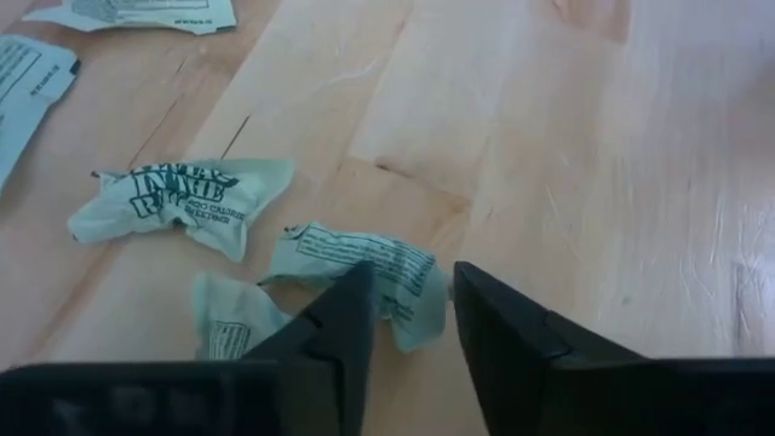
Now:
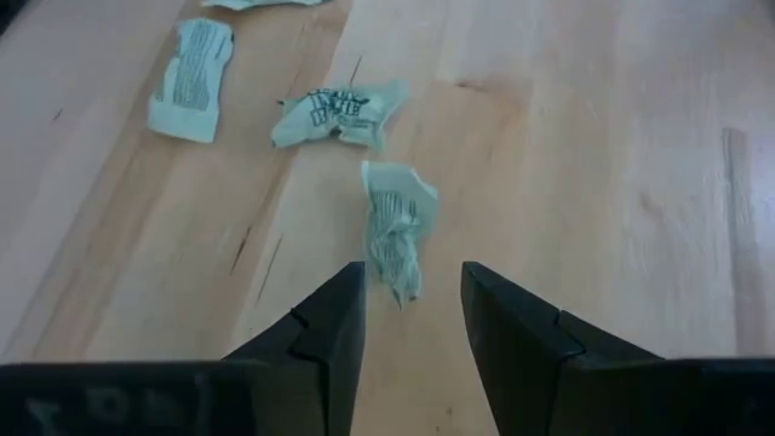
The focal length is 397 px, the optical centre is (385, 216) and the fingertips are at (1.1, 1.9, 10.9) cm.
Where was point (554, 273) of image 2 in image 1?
out of view
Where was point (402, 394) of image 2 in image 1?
out of view
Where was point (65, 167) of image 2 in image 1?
out of view
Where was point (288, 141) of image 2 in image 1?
[97, 235]
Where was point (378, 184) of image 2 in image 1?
[217, 311]
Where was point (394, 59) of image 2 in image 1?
[296, 122]
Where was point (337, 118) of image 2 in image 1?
[184, 204]
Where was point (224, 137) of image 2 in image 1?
[14, 219]
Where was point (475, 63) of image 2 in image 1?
[407, 139]
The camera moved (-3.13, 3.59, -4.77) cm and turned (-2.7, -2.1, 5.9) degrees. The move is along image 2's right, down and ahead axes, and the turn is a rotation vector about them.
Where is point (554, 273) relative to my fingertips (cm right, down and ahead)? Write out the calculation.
Match in image 1: out of view, so can't triangulate
Estimated depth ≈ 14.5 cm
Right of the camera = (x - centre x) · depth / focal length = (554 - 385) · 14.5 / 397 = 6.2 cm
Down from the camera = (y - centre y) · depth / focal length = (273 - 216) · 14.5 / 397 = 2.1 cm
Offset = (right, down, depth) - fingertips = (6.2, 2.1, 14.5) - (1.1, 1.9, 10.9) = (5.1, 0.2, 3.6) cm
Between the fingers? no
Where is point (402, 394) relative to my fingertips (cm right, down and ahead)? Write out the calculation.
Match in image 1: out of view, so can't triangulate
Estimated depth ≈ 12.8 cm
Right of the camera = (x - centre x) · depth / focal length = (402 - 385) · 12.8 / 397 = 0.5 cm
Down from the camera = (y - centre y) · depth / focal length = (394 - 216) · 12.8 / 397 = 5.7 cm
Offset = (right, down, depth) - fingertips = (0.5, 5.7, 12.8) - (1.1, 1.9, 10.9) = (-0.6, 3.8, 1.9) cm
Between the fingers? no
